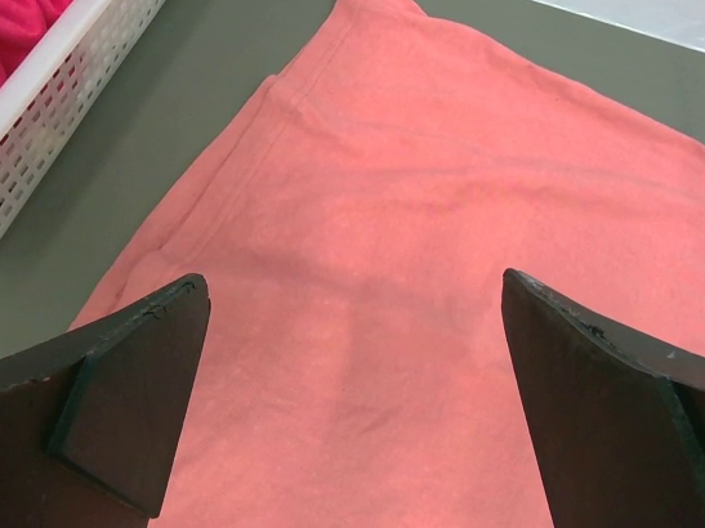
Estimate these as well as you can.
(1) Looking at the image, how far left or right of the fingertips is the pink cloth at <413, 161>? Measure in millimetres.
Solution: Right 40 millimetres.
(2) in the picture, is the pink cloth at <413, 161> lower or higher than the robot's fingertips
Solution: Higher.
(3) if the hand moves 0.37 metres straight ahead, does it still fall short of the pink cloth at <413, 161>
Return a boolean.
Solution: False
